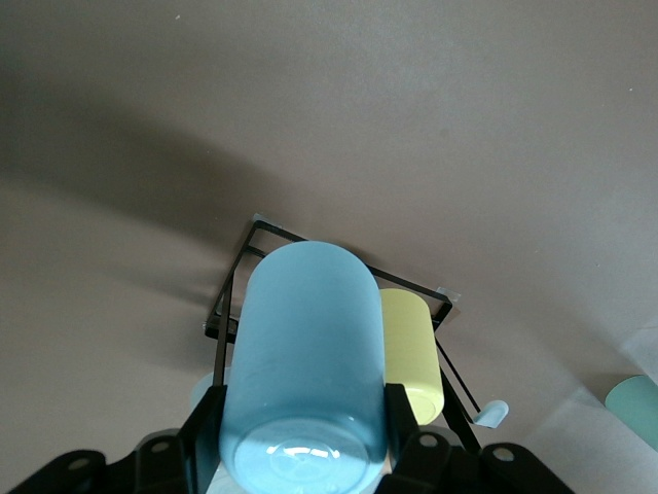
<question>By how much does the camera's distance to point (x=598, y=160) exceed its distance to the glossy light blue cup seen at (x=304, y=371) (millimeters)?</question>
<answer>Roughly 260 millimeters.</answer>
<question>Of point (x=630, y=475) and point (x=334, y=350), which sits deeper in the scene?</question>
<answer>Looks like point (x=630, y=475).</answer>
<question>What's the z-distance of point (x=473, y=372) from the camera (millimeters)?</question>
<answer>Roughly 509 millimeters.</answer>
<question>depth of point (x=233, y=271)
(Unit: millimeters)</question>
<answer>Point (x=233, y=271) sits about 369 millimeters away.</answer>
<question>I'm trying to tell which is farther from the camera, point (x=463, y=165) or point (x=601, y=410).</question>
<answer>The farther one is point (x=601, y=410).</answer>
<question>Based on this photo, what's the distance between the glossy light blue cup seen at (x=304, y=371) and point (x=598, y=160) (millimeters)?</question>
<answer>About 399 millimeters.</answer>
